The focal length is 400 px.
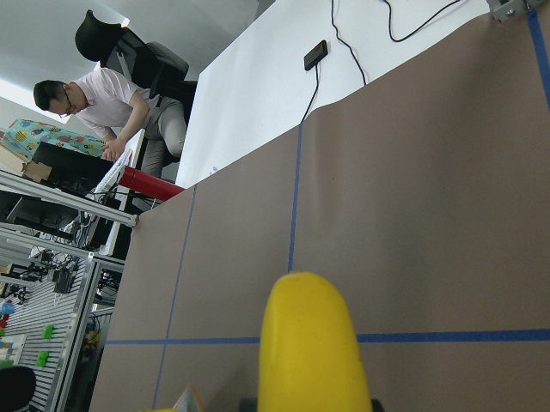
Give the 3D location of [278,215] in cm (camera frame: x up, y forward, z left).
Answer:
(-1.9, 72.4, -0.7)

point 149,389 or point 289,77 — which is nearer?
point 149,389

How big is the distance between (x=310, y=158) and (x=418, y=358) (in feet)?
1.254

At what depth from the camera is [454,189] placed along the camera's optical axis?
470 mm

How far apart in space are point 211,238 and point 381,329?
496 millimetres

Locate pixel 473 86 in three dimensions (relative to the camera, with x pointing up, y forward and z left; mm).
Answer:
(148, 496, -248)

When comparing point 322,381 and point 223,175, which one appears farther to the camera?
point 223,175

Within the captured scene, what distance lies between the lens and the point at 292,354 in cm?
13.4

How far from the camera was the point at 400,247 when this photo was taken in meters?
0.501

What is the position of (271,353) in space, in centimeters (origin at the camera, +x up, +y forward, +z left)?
(-5.2, 13.9, 0.1)

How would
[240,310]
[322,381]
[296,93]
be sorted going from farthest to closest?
[296,93] > [240,310] > [322,381]

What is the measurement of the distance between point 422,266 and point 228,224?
47.3 cm

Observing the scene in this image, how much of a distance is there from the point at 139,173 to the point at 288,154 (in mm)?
645

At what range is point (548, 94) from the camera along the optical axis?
421 millimetres

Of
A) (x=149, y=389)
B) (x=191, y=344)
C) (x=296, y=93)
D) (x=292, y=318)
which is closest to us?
(x=292, y=318)

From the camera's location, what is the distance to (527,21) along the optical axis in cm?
46.5

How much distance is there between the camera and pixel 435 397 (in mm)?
409

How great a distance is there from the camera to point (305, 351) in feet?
0.441

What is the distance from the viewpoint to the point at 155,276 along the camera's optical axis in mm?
1057

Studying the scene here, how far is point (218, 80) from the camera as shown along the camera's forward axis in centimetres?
147.5

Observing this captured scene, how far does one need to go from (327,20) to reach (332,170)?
563 millimetres

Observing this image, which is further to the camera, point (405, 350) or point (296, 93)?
point (296, 93)

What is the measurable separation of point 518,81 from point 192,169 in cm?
108.7
